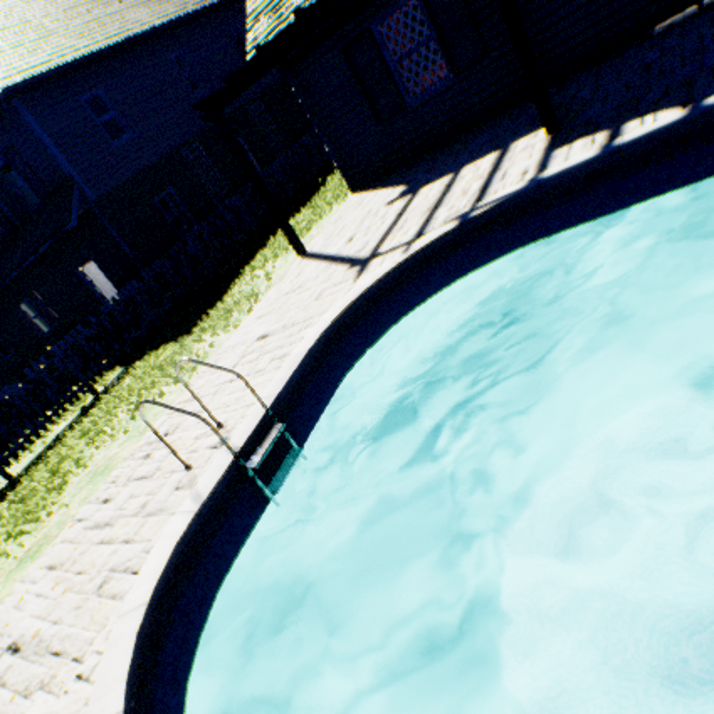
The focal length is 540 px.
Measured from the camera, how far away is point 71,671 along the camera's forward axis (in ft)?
12.1

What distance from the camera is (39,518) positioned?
699cm

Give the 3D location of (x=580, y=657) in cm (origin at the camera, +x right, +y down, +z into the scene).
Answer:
(190, 260, 457)

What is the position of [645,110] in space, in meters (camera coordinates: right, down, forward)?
(3.26, -2.77, 7.07)

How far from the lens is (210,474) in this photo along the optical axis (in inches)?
202

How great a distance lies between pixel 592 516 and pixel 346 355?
336 cm

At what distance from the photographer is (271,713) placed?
4.63m

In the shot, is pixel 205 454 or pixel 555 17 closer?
pixel 205 454

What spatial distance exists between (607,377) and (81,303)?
18648 millimetres

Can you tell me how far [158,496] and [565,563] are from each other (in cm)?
423

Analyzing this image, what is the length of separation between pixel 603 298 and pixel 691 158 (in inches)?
69.7

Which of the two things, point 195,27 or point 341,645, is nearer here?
point 341,645

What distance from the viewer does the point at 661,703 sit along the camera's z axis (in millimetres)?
4043

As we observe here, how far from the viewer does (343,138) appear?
41.8ft

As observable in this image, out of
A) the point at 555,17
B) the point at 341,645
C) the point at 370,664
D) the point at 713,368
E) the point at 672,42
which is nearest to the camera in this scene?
the point at 370,664

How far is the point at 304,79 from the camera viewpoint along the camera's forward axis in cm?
1227

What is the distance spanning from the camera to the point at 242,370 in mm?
7320

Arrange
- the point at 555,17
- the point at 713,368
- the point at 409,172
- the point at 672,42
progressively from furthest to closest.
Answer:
the point at 409,172 → the point at 555,17 → the point at 672,42 → the point at 713,368

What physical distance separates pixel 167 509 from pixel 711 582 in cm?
488

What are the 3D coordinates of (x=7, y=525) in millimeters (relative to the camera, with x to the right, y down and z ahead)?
(-5371, 2579, 7432)

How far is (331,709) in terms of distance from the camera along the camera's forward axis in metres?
5.18

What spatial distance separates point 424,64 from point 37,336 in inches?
759
